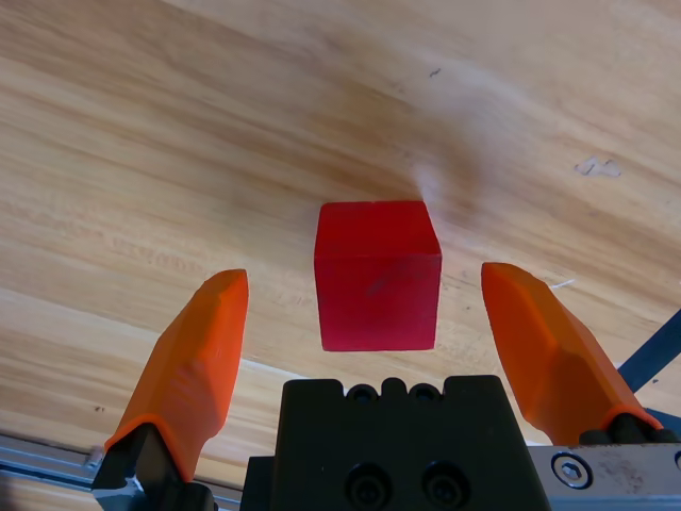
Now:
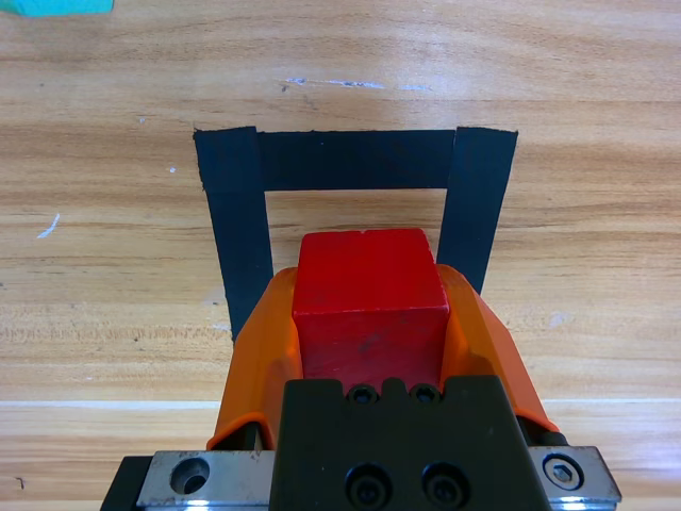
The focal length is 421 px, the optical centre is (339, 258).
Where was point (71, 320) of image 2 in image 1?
[486, 350]
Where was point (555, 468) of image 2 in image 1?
on the gripper
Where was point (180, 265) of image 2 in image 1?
[612, 340]
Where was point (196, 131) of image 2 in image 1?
out of view
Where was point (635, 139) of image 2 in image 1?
out of view
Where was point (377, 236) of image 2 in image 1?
moved
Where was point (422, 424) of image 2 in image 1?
on the gripper
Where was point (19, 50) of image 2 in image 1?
[679, 179]
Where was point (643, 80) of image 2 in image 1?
out of view
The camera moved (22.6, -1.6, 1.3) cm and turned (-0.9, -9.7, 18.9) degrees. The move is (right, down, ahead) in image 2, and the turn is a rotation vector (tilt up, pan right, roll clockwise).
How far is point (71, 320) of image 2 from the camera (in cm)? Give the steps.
Same point in image 1: (486, 350)
Lens distortion: small
Without the rotation = (486, 350) rotated by (0.9, 9.7, -18.9) degrees = (594, 282)
Disparity in x = 594 − 71 = 523 px
Pixels from centre = 594 − 339 = 255 px
Depth = (focal length × move right − pixels from centre × move ahead) / disparity = (421 × 22.6 − 255 × 1.3) / 523 = (9514.6 − 331.5) / 523 = 9183.1 / 523 = 17.6 cm
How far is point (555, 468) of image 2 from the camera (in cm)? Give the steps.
Same point in image 1: it moves with the camera, so can't triangulate
Depth ≈ 7.1 cm
